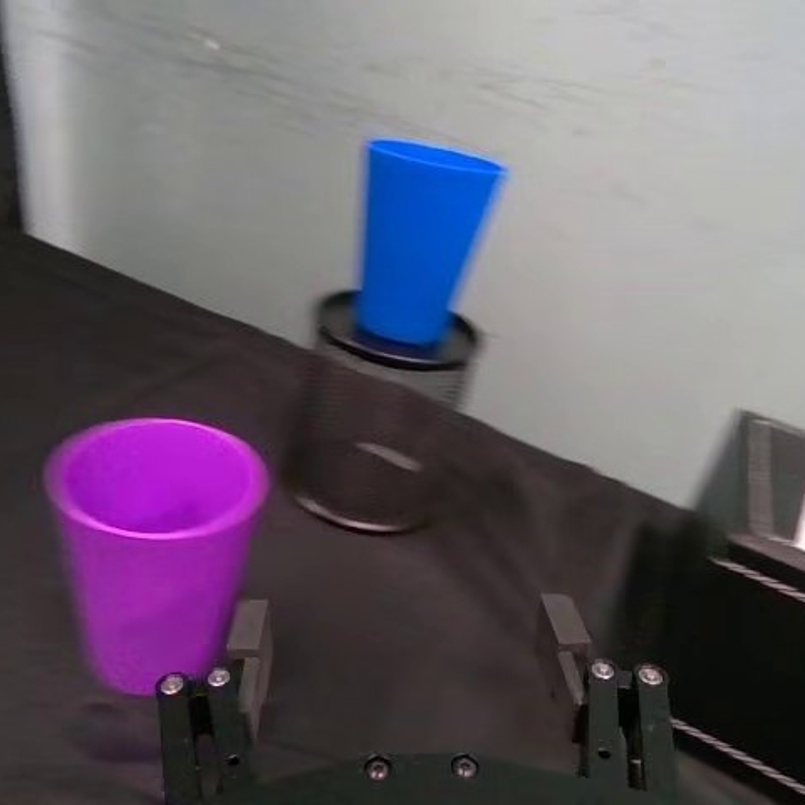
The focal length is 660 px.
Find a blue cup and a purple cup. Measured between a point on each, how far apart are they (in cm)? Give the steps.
Blue cup: pixel (430, 193), depth ~ 26.7 cm
Purple cup: pixel (158, 498), depth ~ 24.4 cm
Gap across the image ~ 15.8 cm
Depth gap = 26.7 - 24.4 = 2.3 cm
Total distance = sqrt(gap across the image**2 + depth gap**2) = sqrt(15.8**2 + 2.3**2) = 16.0 cm
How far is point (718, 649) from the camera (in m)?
0.230
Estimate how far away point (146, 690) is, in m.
0.230
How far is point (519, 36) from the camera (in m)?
0.619
